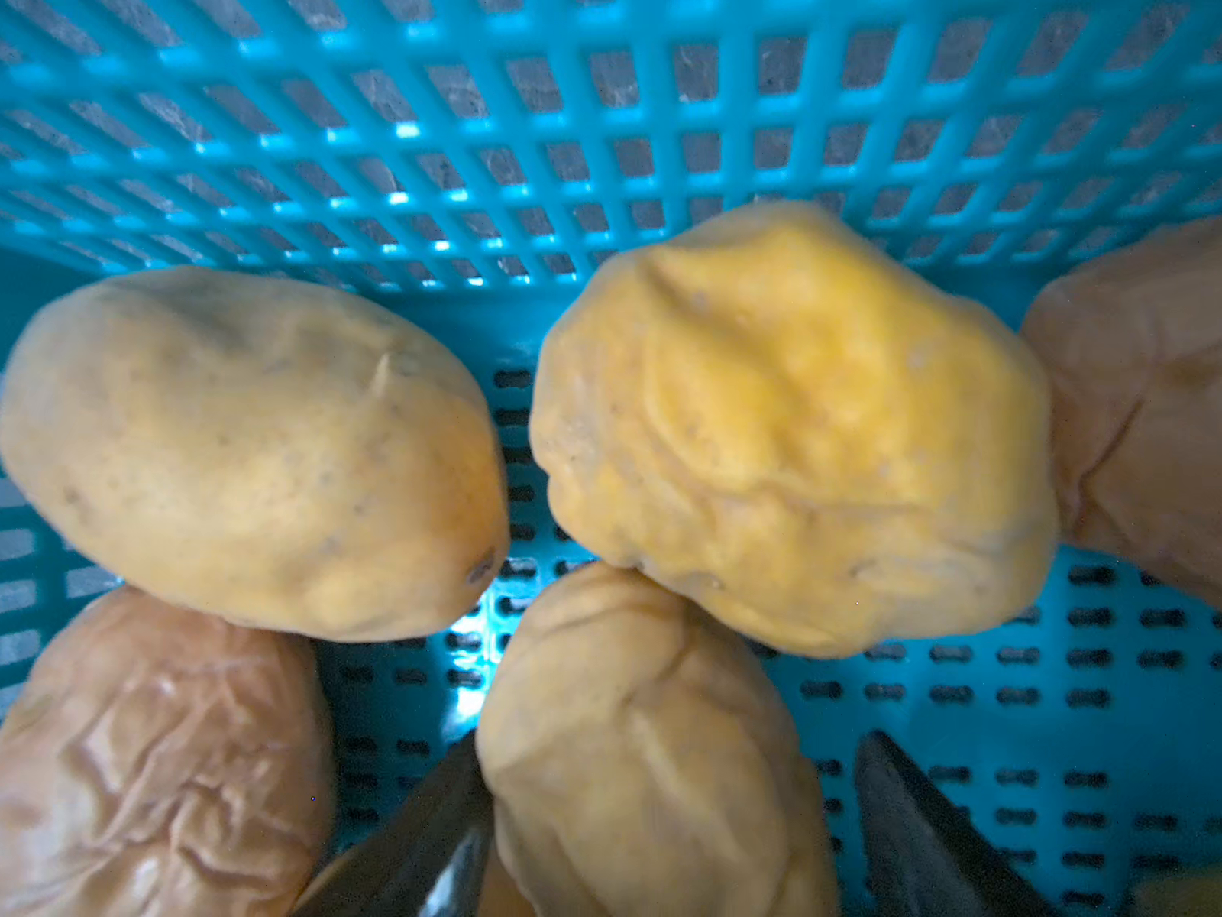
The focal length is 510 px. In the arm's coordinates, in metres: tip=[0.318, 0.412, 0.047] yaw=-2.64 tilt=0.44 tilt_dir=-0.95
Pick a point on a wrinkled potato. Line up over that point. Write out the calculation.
Wrinkled potato: pixel (632, 803)
Going straight down, the gripper lands at: (690, 752)
Gap right in the image ≈ -0.007 m
Gap up in the image ≈ 0.008 m, after correcting for the viewing angle (in raw pixels, the point is below the landing spot)
Image right, in the arm's axes = (cos(yaw), sin(yaw)) = (cos(-2.64), sin(-2.64)) = (-0.877, -0.481)
Image up, in the arm's axes = (-sin(yaw), cos(yaw)) = (0.481, -0.877)
Move = gap right × image right + gap up × image up = -0.007 × (-0.877, -0.481) + 0.008 × (0.481, -0.877) = (0.010, -0.004) m
Goal = tip + move = (0.318, 0.412) + (0.010, -0.004) = (0.328, 0.408) m
Length of the move = √(0.010² + (-0.004)²) = 0.011 m
Lined up to begin with (within 0.02 m)? 0.011 < 0.02, so yes
